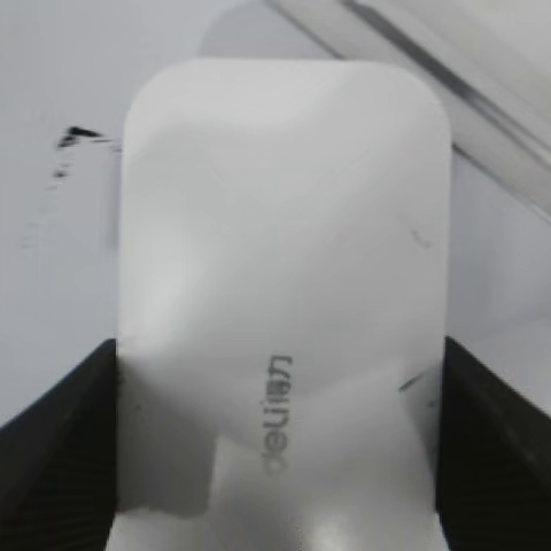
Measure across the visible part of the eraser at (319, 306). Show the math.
True size ≈ 5.9 cm
Opposite edges: (120, 303), (444, 309)
Apparent size = √((444 - 120)² + (309 - 303)²) = 324 px
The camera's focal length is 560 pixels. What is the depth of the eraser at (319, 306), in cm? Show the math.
Distance = focal length × true size / apparent size = 560 × 5.9 / 324 = 10.2 cm
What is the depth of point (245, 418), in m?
0.103
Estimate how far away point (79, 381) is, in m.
0.096
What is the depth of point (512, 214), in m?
0.146
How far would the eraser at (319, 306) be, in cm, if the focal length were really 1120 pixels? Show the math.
Distance = focal length × true size / apparent size = 1120 × 5.9 / 324 = 20.4 cm
